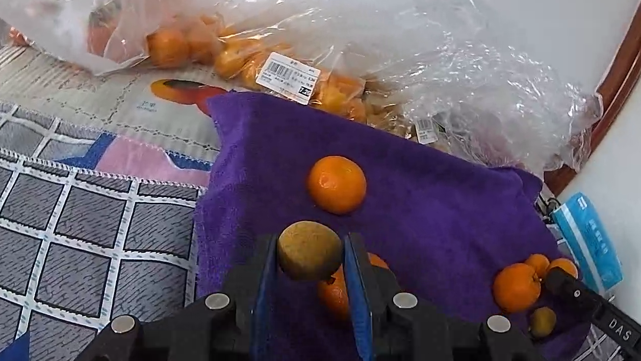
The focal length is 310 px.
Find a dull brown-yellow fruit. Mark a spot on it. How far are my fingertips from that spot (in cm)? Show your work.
Where the fingertips would meet: at (309, 244), depth ≈ 13.1 cm
Dull brown-yellow fruit: at (309, 250), depth ≈ 11.0 cm
Forward = object depth − fingertip depth = 11.0 − 13.1 = -2.1 cm
Right of the fingertips ≈ 0.0 cm
Down from the fingertips ≈ -0.3 cm
Straight-line distance = √(forward² + right² + down²) = √((-2.1)² + 0.0² + (-0.3)²) = 2.1 cm
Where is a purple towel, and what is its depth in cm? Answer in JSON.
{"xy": [442, 215], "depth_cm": 26.5}
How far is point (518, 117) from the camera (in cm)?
30.4
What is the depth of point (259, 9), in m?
0.29
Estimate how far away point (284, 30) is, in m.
0.29
